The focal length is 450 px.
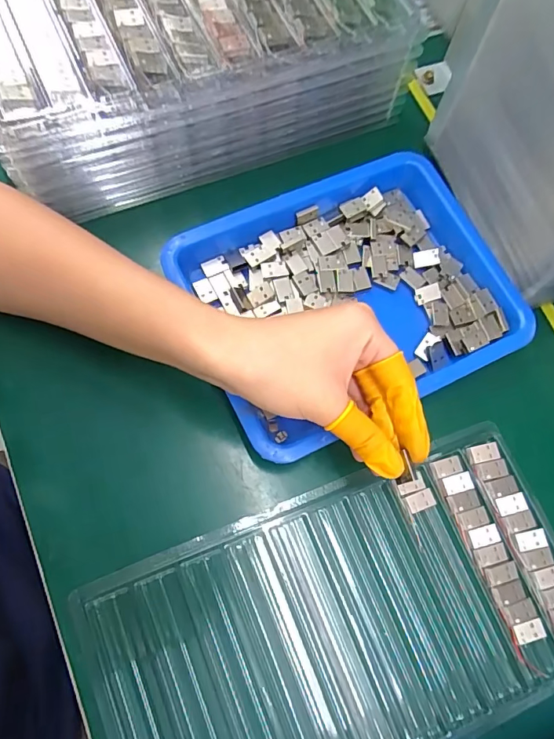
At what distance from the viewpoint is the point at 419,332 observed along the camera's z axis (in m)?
0.33

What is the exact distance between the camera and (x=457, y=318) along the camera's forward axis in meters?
0.33

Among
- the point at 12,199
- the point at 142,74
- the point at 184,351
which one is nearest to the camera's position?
the point at 184,351

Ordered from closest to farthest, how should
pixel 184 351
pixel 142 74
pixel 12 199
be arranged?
pixel 184 351 < pixel 12 199 < pixel 142 74

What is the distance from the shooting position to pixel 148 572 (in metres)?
0.26

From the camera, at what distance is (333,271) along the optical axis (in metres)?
0.34

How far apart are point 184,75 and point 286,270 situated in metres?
0.14

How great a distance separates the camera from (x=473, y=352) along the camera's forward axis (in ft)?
1.01

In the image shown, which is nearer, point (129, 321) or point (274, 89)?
point (129, 321)

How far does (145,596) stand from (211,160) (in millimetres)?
306

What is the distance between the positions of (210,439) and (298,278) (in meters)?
0.13

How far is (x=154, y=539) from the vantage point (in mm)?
271

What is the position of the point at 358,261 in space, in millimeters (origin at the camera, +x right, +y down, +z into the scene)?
(60, -76, 345)

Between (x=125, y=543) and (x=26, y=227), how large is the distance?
192 millimetres

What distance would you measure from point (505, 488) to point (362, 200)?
0.749ft

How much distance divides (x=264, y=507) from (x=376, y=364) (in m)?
0.12

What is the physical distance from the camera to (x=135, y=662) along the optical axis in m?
0.25

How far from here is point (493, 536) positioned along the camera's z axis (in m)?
0.27

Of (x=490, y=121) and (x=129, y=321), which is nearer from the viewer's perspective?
(x=129, y=321)

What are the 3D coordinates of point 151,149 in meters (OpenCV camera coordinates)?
(-0.084, -0.144, 0.328)

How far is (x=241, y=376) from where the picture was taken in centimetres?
22.5

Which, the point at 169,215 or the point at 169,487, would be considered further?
the point at 169,215

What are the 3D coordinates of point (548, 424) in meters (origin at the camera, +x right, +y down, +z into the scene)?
(0.194, 0.041, 0.316)
